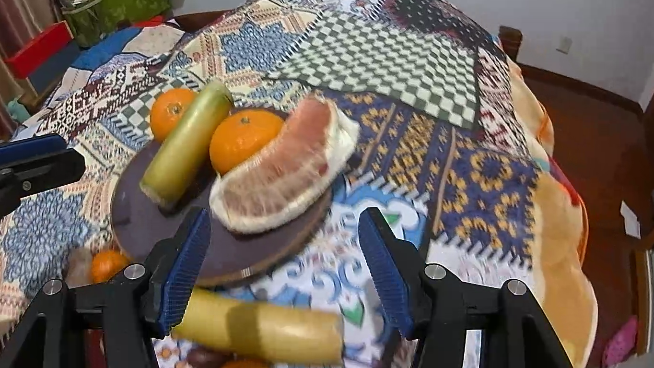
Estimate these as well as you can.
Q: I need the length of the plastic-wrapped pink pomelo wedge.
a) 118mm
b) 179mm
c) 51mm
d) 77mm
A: a) 118mm
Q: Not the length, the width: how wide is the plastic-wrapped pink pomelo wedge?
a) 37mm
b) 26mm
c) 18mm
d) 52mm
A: d) 52mm
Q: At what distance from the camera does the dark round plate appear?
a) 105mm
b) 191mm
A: b) 191mm
